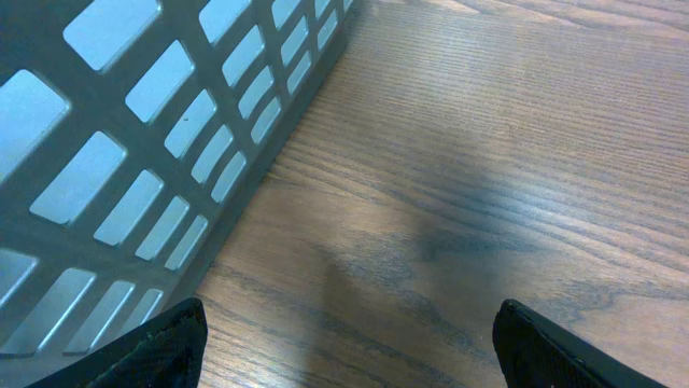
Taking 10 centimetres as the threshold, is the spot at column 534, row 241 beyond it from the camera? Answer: yes
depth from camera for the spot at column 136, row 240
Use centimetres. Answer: The camera is 13.0 centimetres from the spot at column 136, row 240.
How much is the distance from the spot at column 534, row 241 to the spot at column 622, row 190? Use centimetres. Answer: Best guess: 6.3 centimetres.
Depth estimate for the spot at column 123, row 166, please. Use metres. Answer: Maybe 0.112 metres.
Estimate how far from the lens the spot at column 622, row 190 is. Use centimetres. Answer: Close to 20.0 centimetres.
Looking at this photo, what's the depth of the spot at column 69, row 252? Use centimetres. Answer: Its depth is about 10.4 centimetres.
